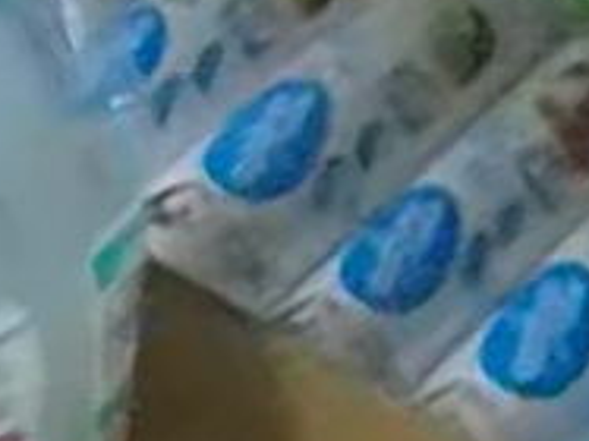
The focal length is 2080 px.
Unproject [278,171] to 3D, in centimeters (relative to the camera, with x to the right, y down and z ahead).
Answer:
(-0.5, -1.5, 65.9)

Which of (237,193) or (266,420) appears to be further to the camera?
(237,193)

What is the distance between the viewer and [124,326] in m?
0.499

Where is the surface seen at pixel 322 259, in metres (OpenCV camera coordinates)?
(0.009, 0.012, 0.640)

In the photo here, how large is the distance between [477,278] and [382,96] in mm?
82

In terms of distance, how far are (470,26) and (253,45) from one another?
0.248 feet

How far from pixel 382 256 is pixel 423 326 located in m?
0.027

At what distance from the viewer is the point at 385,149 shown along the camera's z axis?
2.236ft

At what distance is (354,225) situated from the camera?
2.151 ft

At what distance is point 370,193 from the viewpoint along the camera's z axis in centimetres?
67.1

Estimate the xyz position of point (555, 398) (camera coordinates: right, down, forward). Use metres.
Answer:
(0.075, 0.051, 0.605)

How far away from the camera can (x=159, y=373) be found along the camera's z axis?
0.544 meters

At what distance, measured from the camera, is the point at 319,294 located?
0.623 metres

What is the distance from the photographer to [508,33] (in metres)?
0.722

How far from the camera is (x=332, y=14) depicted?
723 mm

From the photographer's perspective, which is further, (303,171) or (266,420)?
(303,171)

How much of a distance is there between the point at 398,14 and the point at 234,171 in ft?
0.347

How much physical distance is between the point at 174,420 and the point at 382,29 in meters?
0.212

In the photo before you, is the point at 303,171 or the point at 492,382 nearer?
the point at 492,382

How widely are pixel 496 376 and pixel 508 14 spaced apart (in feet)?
0.562

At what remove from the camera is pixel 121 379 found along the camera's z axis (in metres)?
0.506
